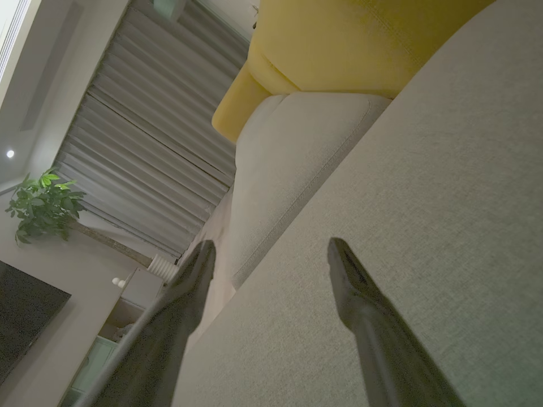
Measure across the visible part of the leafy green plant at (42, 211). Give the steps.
True span ≈ 80.1 cm
Edge pixels: (25, 243), (61, 178)
Span in pixels = sqrt((61 - 25)^2 + (243 - 178)^2) = 74 px
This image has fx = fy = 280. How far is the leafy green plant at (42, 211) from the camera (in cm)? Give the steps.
Depth = focal length * true span / span in pixels = 280 * 80.1 / 74 = 303.1 cm
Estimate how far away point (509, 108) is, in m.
0.201
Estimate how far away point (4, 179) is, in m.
3.217
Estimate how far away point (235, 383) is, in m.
0.301
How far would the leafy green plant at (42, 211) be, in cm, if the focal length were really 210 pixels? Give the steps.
Depth = focal length * true span / span in pixels = 210 * 80.1 / 74 = 227.3 cm
